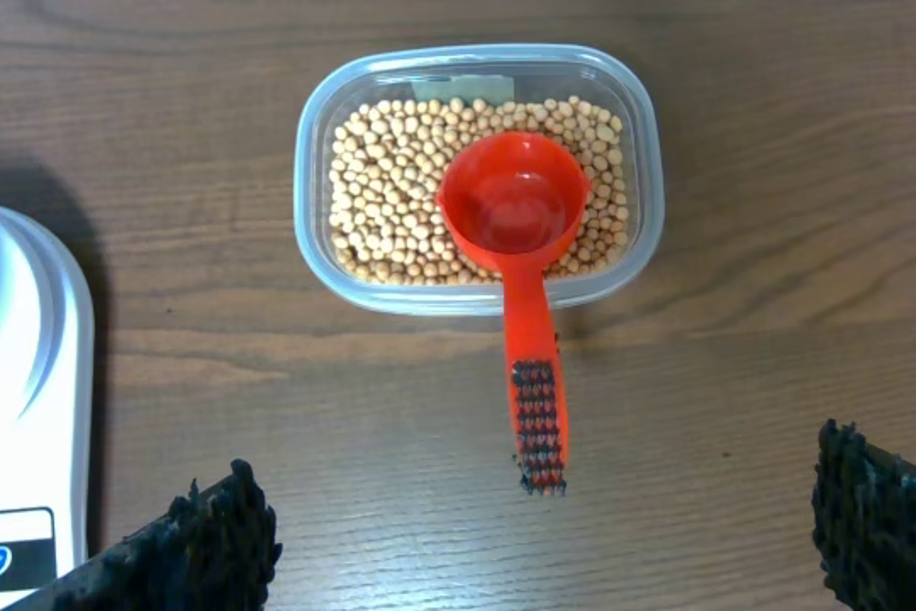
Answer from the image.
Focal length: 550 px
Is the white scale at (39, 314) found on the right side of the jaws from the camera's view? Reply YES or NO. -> NO
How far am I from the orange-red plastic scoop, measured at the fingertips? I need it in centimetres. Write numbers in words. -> Twenty centimetres
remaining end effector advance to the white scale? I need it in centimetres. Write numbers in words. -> Seventeen centimetres
